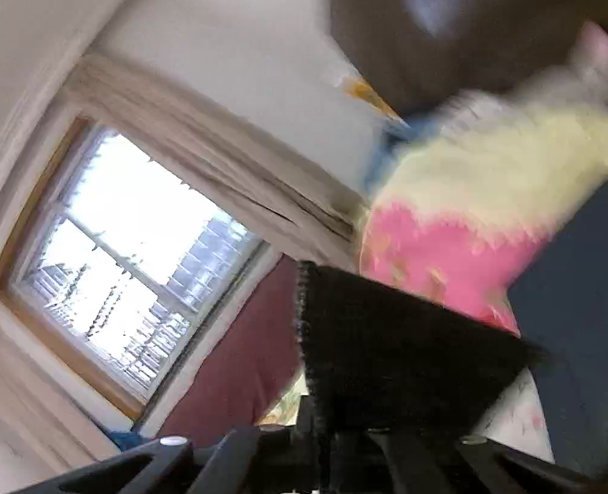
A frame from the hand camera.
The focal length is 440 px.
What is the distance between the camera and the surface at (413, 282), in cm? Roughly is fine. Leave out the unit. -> 65
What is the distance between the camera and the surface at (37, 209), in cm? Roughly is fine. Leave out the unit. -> 273
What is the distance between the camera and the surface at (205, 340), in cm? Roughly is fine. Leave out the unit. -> 251
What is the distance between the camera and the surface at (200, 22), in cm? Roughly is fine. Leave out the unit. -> 235
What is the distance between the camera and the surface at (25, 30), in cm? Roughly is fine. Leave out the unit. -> 198
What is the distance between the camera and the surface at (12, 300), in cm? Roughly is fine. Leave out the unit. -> 278
